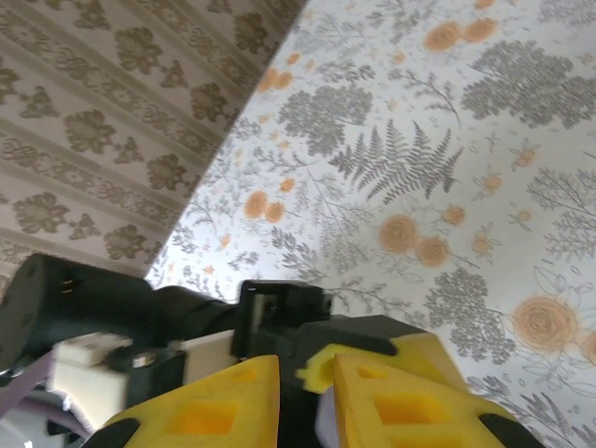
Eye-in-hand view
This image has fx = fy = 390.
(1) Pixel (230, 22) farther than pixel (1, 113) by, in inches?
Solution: 5.6 inches.
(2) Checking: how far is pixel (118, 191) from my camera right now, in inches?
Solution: 25.3 inches.
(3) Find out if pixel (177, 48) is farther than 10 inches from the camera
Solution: Yes.
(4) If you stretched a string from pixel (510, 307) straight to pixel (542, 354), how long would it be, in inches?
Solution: 1.6 inches.
